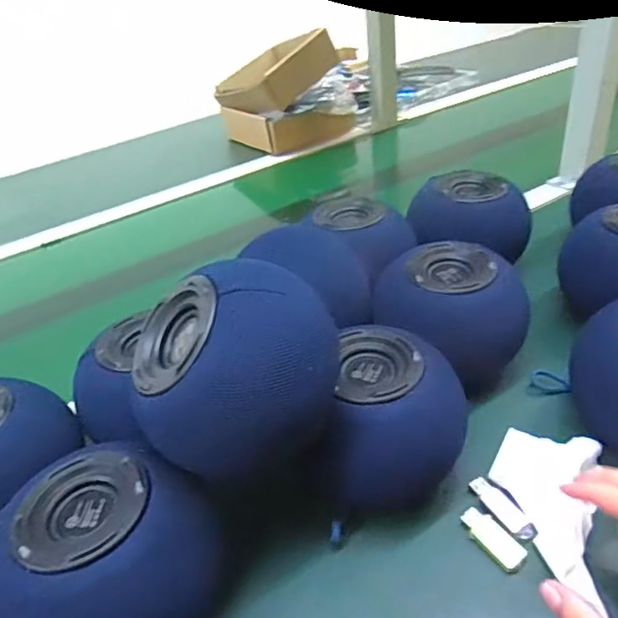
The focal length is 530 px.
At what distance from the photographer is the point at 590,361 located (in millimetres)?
416

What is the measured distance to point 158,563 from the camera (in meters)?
0.30

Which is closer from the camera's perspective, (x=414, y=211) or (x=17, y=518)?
(x=17, y=518)

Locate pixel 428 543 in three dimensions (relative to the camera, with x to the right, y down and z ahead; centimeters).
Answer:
(8.2, 16.1, 36.3)

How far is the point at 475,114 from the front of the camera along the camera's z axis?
44.05 inches

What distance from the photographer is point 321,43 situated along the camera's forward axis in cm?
98.5

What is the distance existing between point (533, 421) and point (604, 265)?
174 millimetres

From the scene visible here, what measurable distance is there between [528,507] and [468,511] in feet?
0.13

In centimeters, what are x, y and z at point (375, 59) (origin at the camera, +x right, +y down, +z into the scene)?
(12.8, -47.9, 101.9)

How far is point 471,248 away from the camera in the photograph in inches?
18.32

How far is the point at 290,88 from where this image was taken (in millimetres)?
965

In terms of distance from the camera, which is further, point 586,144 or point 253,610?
point 586,144

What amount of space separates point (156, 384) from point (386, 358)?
0.16 m

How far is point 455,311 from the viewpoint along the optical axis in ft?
1.55

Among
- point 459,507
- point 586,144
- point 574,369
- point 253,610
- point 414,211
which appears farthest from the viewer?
point 586,144

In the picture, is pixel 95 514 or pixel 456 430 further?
pixel 456 430

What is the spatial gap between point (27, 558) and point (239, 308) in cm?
17.0

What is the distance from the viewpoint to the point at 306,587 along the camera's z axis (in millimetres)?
346

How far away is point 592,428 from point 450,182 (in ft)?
0.98

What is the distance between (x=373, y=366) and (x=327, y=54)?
82.0 centimetres

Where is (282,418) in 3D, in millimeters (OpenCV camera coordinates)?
(-16, 68, 330)

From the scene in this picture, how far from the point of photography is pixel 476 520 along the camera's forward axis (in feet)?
1.18

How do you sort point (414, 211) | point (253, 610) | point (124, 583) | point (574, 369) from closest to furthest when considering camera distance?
point (124, 583), point (253, 610), point (574, 369), point (414, 211)
